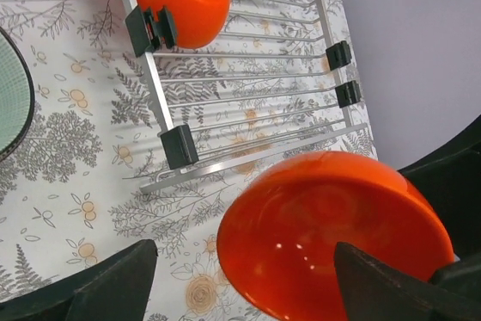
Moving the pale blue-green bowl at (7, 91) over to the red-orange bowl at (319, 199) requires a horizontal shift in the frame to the right.
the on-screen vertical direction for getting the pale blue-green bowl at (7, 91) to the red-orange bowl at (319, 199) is down
